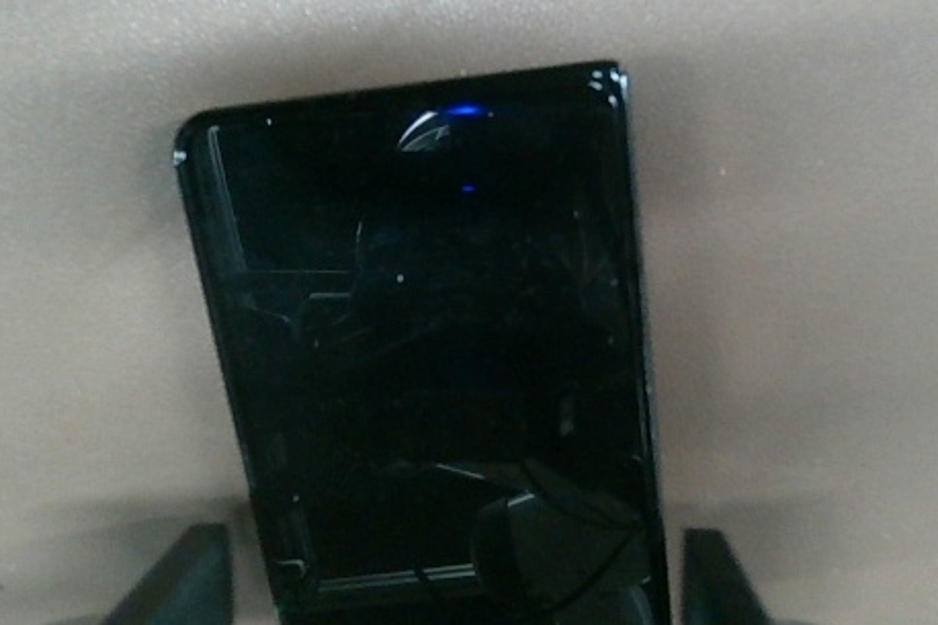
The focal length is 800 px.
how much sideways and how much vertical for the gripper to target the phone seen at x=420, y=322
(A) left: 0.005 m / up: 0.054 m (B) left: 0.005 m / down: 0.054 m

(A)

